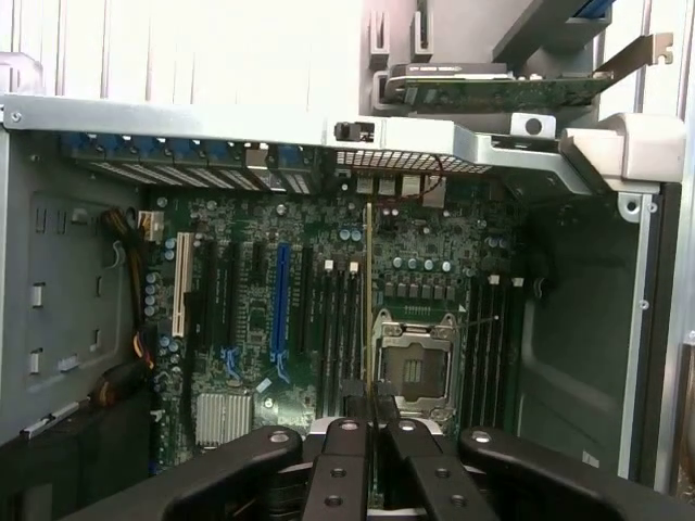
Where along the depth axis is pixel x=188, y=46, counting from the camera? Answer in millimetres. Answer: 374 millimeters
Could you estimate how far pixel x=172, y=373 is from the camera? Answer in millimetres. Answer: 364 millimeters
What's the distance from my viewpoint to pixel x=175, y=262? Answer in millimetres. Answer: 357 millimeters
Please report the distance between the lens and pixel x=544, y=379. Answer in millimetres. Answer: 330 millimeters
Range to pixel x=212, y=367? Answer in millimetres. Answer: 364 millimeters
